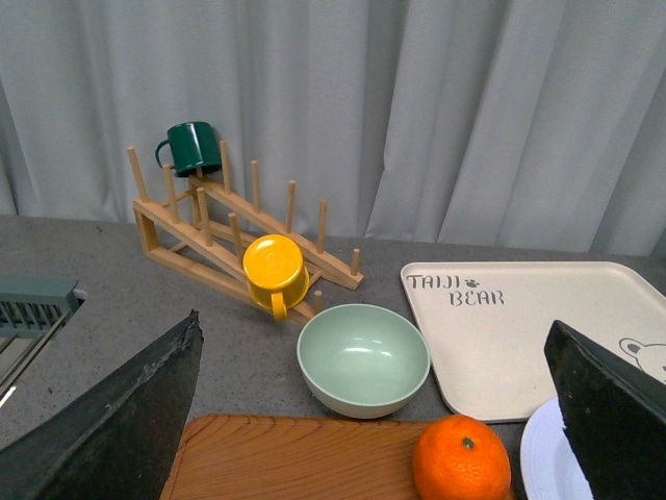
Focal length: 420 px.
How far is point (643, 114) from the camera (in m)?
0.59
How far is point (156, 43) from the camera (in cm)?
57.0
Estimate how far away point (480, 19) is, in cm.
54.3
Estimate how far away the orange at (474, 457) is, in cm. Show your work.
Physical size ≈ 7.3 cm
Opposite edges: (412, 457), (508, 457)
Size in the image = 508 - 412 = 96 px
Depth = focal length * physical size / size in the image = 420 * 7.3 / 96 = 31.9 cm
